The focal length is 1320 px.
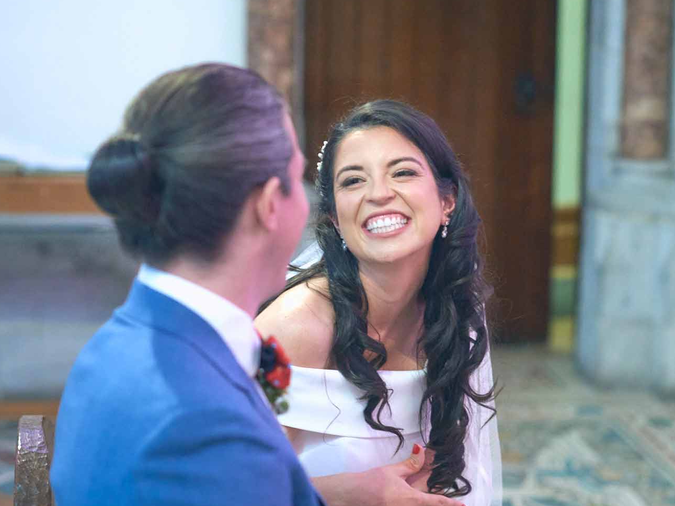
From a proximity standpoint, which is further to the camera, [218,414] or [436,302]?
[436,302]

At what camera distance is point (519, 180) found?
679 centimetres

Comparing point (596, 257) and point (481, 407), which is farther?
point (596, 257)

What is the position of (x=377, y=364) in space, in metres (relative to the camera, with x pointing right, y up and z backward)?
(0.08, -0.23, -2.70)

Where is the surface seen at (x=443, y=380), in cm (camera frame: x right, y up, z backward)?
(21, -26, -266)

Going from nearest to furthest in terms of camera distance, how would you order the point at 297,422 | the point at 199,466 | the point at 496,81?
the point at 199,466
the point at 297,422
the point at 496,81

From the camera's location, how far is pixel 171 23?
604cm

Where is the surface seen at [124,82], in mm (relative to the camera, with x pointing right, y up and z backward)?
(-976, 779, -6076)

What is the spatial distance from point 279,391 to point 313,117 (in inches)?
193

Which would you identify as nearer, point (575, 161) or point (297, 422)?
point (297, 422)

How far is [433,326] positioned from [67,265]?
11.7ft

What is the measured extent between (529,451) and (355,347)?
274 cm

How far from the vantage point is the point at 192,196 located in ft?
5.11

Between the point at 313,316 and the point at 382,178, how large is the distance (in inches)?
12.5

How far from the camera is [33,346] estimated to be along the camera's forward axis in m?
5.97

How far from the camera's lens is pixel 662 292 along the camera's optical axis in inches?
239

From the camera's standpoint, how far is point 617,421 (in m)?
5.69

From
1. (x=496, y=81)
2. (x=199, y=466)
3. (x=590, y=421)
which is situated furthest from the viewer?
(x=496, y=81)

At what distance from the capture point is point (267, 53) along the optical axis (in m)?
5.94

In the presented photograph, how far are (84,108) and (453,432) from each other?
151 inches

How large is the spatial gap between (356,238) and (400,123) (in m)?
0.25

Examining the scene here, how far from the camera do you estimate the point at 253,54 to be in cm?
594

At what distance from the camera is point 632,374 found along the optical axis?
6173 mm
